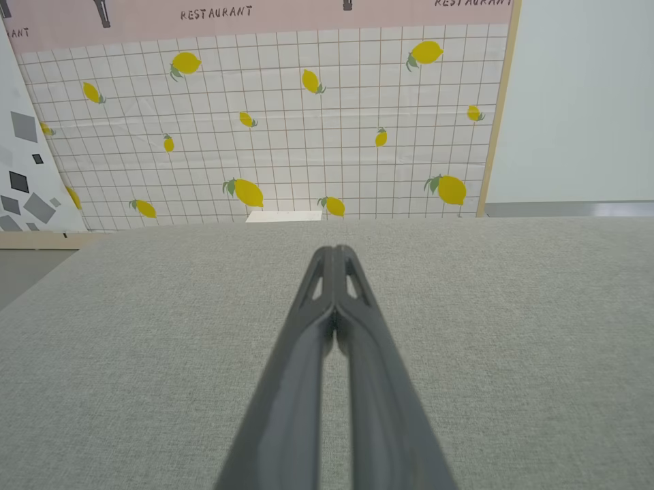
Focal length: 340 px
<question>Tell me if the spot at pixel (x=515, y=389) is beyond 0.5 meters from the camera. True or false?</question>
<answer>false</answer>
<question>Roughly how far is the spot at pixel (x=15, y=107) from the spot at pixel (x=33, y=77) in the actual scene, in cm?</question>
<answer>12.1 centimeters</answer>
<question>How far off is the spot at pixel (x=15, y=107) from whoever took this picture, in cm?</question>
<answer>87.3 centimeters</answer>
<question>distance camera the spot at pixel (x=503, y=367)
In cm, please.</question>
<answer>24.2 centimeters</answer>
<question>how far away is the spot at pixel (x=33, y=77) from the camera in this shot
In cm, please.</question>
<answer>82.9 centimeters</answer>
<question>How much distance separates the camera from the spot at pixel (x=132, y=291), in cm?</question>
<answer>34.4 centimeters</answer>
